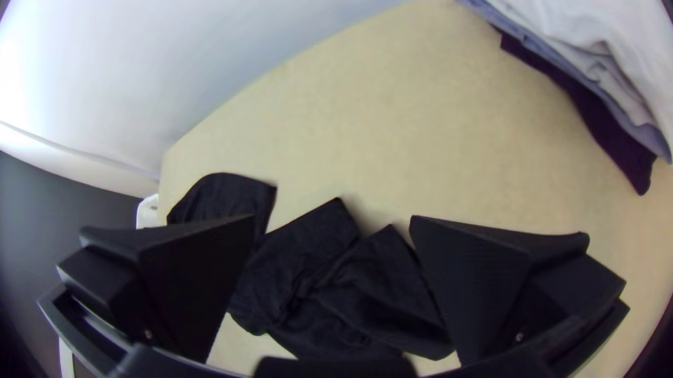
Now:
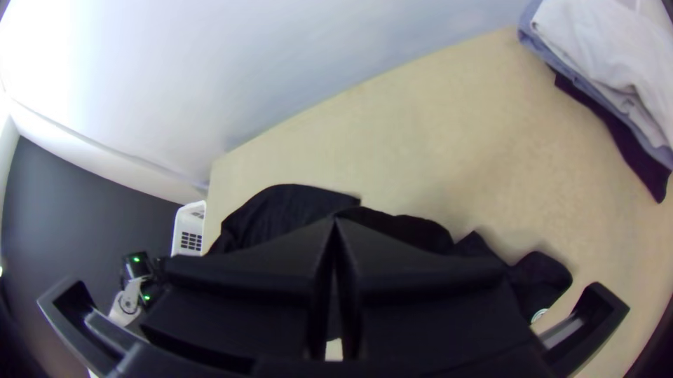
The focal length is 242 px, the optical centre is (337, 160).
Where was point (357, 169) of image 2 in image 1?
[276, 154]
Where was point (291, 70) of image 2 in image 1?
[221, 54]
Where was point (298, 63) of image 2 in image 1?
[226, 46]
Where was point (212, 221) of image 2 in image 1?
[161, 215]
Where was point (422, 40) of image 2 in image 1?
[354, 11]
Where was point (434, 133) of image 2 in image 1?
[353, 110]
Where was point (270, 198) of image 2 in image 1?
[202, 188]
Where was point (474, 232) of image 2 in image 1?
[390, 227]
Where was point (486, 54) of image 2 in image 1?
[419, 20]
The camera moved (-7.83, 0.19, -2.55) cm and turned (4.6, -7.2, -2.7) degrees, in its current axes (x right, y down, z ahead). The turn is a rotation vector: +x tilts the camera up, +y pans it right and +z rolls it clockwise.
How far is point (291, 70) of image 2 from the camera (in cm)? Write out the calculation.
Match in image 1: (221, 54)
Lens distortion: too large to triangulate
Depth by eye ≈ 50.7 cm
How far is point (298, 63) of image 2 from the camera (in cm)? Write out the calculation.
Match in image 1: (226, 46)
Lens distortion: too large to triangulate
Depth by eye ≈ 48.9 cm
